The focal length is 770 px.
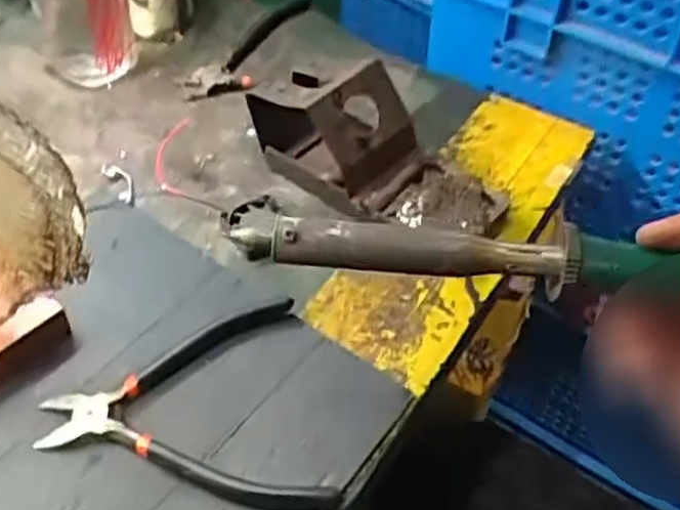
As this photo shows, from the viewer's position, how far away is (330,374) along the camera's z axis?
17.10 inches

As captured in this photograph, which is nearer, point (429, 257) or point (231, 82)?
point (429, 257)

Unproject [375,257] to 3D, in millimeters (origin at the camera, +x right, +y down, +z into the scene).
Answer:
(15, 1, 326)

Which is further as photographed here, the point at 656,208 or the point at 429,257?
the point at 656,208

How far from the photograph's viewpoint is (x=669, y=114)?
578 mm

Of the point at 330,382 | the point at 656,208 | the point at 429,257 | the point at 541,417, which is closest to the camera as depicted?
the point at 429,257

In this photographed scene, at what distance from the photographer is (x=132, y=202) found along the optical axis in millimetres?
518

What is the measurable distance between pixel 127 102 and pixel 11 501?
33.2 cm

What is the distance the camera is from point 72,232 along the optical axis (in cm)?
38.6

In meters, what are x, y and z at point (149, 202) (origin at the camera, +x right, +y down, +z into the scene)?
(-0.127, -0.035, 0.514)

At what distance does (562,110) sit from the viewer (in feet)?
2.032

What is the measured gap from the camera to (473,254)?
326 mm

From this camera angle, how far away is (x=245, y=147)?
22.65 inches

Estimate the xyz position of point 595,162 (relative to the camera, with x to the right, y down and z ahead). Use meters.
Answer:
(0.208, -0.075, 0.631)

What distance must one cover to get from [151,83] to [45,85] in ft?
0.264

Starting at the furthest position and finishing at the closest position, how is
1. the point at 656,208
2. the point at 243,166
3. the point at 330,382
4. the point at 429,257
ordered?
1. the point at 656,208
2. the point at 243,166
3. the point at 330,382
4. the point at 429,257

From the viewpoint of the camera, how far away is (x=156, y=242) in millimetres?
495

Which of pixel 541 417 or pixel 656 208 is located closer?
pixel 656 208

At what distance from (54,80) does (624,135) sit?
45.3 cm

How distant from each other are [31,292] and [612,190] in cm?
46.7

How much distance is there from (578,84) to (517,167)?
9.3 centimetres

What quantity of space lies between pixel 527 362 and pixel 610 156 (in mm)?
296

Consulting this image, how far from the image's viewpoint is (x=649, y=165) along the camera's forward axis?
0.621 m
